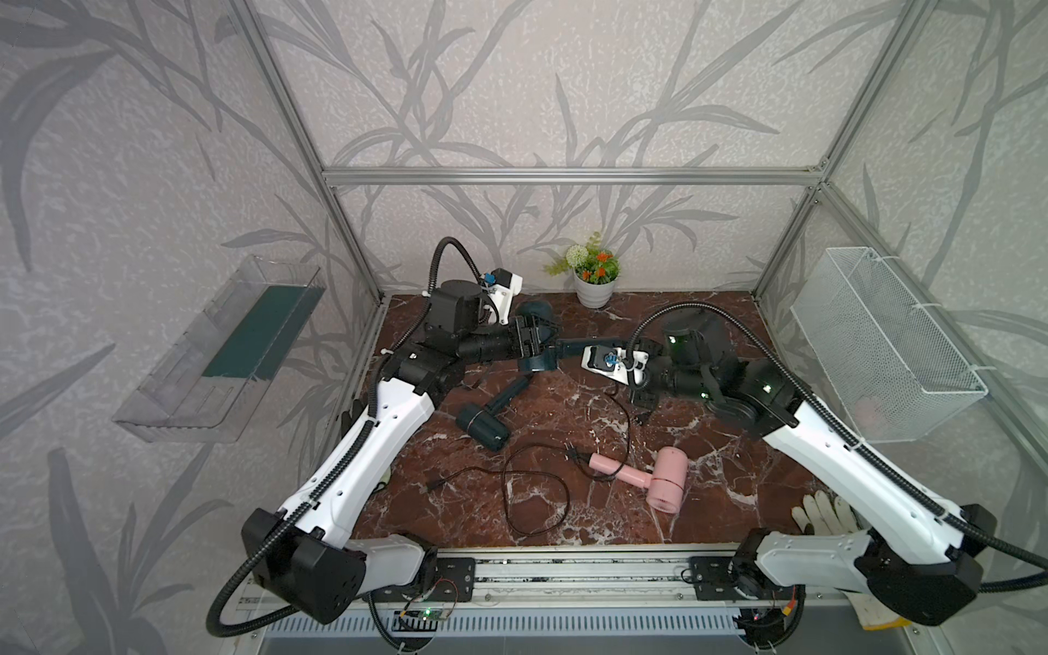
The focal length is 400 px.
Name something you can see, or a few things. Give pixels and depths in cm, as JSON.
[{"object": "white wire mesh basket", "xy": [889, 383], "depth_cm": 78.1}, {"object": "white pot artificial flowers", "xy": [596, 271], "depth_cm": 107.0}, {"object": "horizontal aluminium frame bar", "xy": [519, 176], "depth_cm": 98.3}]
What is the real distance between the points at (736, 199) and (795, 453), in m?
0.786
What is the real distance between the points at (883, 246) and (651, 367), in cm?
62.2
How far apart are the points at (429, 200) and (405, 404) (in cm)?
71.2
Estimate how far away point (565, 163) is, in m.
0.963
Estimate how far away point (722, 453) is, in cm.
91.0
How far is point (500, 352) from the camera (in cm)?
61.4
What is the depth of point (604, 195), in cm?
102.3
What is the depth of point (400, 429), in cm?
46.9
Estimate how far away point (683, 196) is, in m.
1.030
